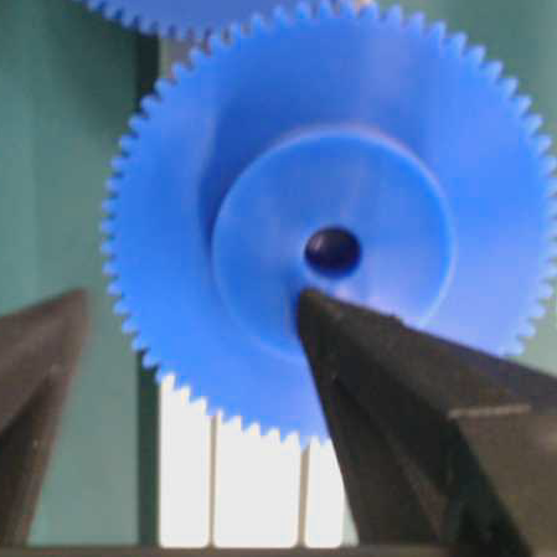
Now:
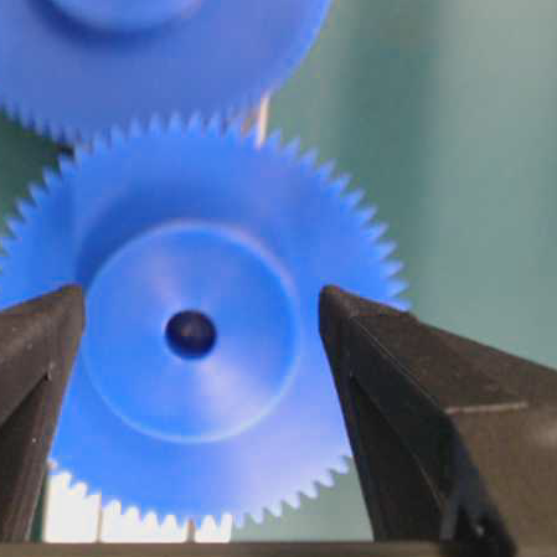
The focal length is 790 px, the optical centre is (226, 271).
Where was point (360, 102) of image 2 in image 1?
out of view
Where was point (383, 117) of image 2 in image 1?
out of view
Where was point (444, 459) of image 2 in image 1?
on the gripper
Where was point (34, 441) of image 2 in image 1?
on the gripper
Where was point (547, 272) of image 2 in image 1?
out of view
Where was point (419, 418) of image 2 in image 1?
on the gripper
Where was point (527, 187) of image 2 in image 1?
out of view
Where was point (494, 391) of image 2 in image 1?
on the gripper
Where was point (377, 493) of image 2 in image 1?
on the gripper
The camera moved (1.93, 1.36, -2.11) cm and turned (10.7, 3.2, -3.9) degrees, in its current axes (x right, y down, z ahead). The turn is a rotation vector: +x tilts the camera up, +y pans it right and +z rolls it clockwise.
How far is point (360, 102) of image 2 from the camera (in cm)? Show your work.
Same point in image 1: out of view, so can't triangulate
Estimated depth ≈ 26.5 cm
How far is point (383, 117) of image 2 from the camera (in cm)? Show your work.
Same point in image 1: out of view, so can't triangulate
Estimated depth ≈ 26.4 cm
